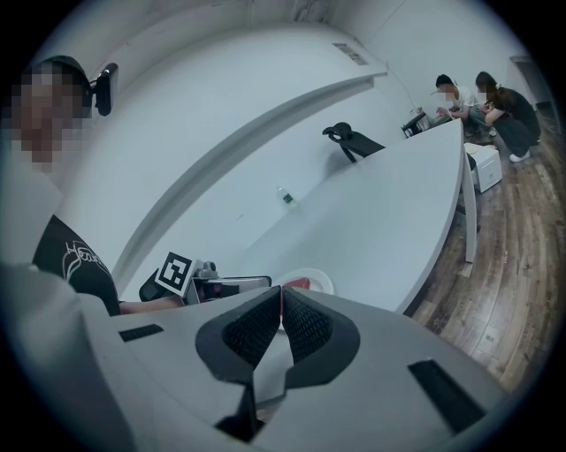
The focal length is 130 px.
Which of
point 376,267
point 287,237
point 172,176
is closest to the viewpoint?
point 376,267

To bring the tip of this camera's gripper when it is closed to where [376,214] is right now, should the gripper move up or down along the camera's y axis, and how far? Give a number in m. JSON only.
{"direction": "up", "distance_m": 0.075}

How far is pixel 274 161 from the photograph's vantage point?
1062 millimetres

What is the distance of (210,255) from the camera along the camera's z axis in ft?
3.321

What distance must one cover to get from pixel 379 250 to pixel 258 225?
960 millimetres

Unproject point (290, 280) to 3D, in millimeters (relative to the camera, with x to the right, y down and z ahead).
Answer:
(15, 121, 274)

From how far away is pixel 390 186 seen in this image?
0.296m

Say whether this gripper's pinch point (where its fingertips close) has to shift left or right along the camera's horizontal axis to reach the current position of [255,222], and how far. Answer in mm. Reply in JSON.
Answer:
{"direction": "left", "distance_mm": 222}

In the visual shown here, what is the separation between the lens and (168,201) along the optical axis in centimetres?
87.5

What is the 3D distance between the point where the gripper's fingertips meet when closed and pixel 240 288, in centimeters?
12.4

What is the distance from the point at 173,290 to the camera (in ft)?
0.524

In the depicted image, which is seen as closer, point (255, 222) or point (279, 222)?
point (279, 222)

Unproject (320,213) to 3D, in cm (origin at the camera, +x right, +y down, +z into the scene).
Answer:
(14.8, -4.3, 52.1)

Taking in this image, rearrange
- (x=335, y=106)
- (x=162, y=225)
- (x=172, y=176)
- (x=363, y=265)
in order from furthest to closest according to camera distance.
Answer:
(x=335, y=106), (x=162, y=225), (x=172, y=176), (x=363, y=265)

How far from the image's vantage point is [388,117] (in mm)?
1322

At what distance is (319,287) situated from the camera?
0.662 ft

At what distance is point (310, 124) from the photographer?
3.620 ft

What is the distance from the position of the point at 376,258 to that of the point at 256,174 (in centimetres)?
104.1

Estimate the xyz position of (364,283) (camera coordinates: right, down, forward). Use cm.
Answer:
(11.3, 8.4, 16.0)

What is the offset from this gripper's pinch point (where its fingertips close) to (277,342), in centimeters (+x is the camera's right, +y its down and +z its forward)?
(-0.2, 13.3, 6.1)

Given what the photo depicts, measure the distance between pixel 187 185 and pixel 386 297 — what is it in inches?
49.70

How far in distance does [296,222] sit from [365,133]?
1.494m

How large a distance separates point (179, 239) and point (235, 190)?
0.628 metres

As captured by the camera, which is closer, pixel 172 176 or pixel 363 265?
pixel 363 265

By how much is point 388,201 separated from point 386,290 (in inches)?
8.51

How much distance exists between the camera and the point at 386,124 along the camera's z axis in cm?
131.2

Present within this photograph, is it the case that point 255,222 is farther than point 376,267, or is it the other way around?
point 255,222
